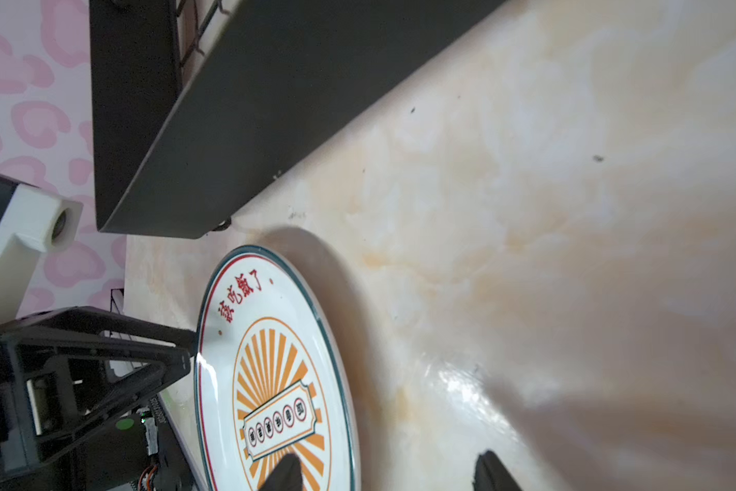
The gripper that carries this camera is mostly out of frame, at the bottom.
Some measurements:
**Question:** Give the lateral move that would center the gripper on the cream plate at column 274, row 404. I need it in centimetres. Reply in plain English.
**Answer:** For the cream plate: 6.7 centimetres to the left.

**Question:** Along the gripper's forward direction, how far do the fingertips have left to the cream plate (centimetres)? Reply in plain English.
**Answer:** Still 9.3 centimetres.

